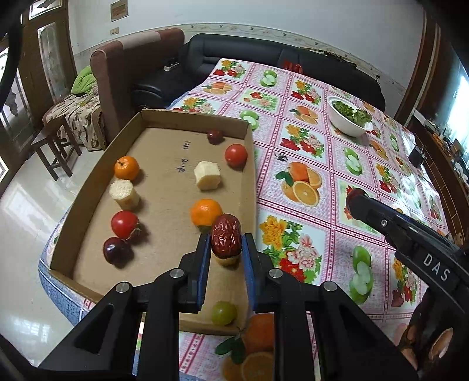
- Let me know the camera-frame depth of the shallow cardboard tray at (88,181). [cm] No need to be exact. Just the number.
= 18
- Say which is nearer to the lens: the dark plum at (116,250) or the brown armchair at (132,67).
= dark plum
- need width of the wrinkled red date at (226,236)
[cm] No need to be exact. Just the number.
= 2
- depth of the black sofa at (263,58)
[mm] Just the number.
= 1132
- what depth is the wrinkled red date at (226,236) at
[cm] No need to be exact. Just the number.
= 11
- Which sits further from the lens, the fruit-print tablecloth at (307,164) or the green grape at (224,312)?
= fruit-print tablecloth
